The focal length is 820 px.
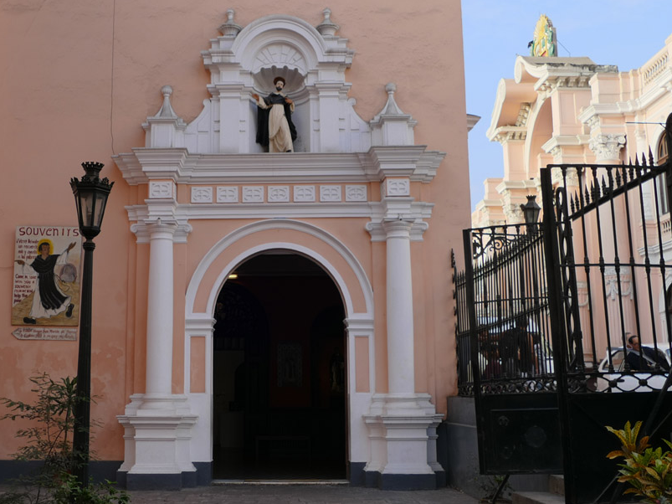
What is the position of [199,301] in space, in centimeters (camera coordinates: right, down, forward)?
(-187, 68, 1113)

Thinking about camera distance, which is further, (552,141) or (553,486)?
(552,141)

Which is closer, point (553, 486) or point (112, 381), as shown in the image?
point (553, 486)

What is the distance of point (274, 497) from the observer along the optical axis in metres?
9.72

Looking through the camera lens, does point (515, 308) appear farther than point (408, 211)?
No

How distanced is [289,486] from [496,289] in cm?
390

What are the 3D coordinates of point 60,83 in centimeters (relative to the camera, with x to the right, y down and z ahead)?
(-400, -245, 1168)

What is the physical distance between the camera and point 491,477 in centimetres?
851

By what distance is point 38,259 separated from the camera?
11.1 m

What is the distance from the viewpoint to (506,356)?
338 inches

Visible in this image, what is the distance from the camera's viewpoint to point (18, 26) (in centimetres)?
1181

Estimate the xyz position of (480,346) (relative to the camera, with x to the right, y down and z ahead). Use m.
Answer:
(1.79, 1.17, 10.32)

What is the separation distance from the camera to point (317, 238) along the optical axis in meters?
11.4

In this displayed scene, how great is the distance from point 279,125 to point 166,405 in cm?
424

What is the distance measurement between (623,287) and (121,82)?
478 inches

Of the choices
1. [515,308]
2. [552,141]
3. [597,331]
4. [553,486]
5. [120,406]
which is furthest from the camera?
[552,141]

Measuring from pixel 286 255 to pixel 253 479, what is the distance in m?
4.51

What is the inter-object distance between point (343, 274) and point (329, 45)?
11.0ft

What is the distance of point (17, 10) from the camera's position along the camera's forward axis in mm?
11857

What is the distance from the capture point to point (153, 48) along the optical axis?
1187cm

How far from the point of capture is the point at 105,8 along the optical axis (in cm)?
1196

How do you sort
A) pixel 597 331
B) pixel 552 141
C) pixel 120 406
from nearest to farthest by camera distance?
pixel 120 406
pixel 597 331
pixel 552 141

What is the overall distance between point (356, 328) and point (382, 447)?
160cm
